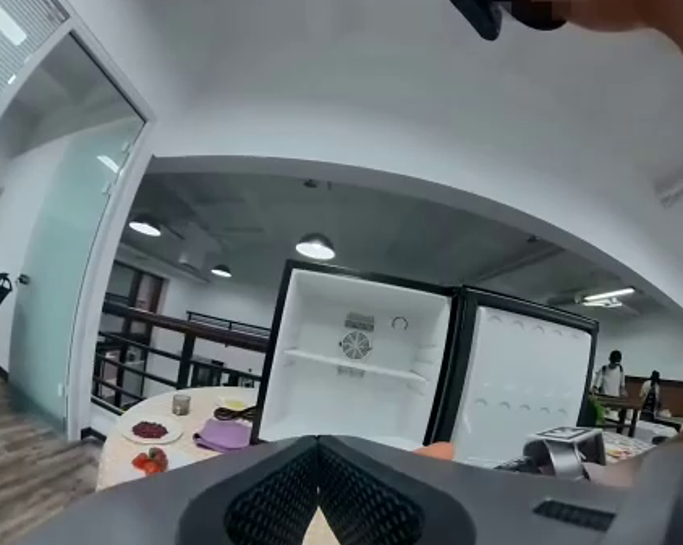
**Question:** Tell me how far it is between pixel column 271, row 91 and pixel column 491, row 136. [centimetres] Digits only.
**Answer:** 162.5

**Question:** Pixel column 512, row 400 and pixel column 295, row 170: distance? [centimetres] Digits only.
**Answer:** 161.8

**Question:** Give the depth of pixel column 512, row 400 relative to the camera. [centimetres] Digits only.
**Answer:** 40.9

**Question:** i need the depth for pixel column 188, row 422
[centimetres] Digits only.
**Answer:** 48.7

**Question:** Is pixel column 295, row 170 more distant from the camera than 70 cm? True or false?
**Answer:** true

**Question:** the camera and pixel column 112, row 241 less than 50 cm apart? True or false?
**Answer:** false

**Question:** Tell me how far it is between pixel column 112, row 241 and pixel column 188, row 422. [centimetres] Digits only.
**Answer:** 140.7

**Question:** Find the depth of pixel column 169, row 427. [centimetres] Digits only.
**Answer:** 42.4

